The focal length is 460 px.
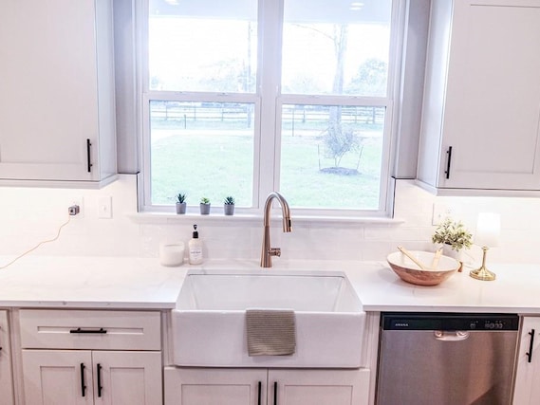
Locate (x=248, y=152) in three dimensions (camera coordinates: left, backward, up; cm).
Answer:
(12, -255, 28)

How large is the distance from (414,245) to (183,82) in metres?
1.56

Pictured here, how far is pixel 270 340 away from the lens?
1.93 metres

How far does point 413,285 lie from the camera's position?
2.23 metres

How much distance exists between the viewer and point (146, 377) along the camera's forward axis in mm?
1984

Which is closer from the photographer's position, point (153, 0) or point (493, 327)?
point (493, 327)

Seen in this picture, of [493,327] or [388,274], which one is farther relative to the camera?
[388,274]

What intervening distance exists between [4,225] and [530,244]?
2919mm

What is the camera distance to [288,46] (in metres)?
2.48

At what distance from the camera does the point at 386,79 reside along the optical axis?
2530mm

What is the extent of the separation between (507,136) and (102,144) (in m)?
1.93

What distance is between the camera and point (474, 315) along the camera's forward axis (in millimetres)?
2002

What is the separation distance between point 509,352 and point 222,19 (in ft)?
7.01

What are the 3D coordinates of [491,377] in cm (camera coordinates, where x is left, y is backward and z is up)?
(-98, -204, -78)

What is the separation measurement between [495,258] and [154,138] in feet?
6.70

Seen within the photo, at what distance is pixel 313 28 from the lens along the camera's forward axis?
2.47 meters

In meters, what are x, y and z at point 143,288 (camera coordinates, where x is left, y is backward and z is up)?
(0.57, -2.07, -0.39)

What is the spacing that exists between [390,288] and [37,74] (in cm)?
190

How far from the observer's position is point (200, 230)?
2.49 metres

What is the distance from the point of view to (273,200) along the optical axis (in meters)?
2.57
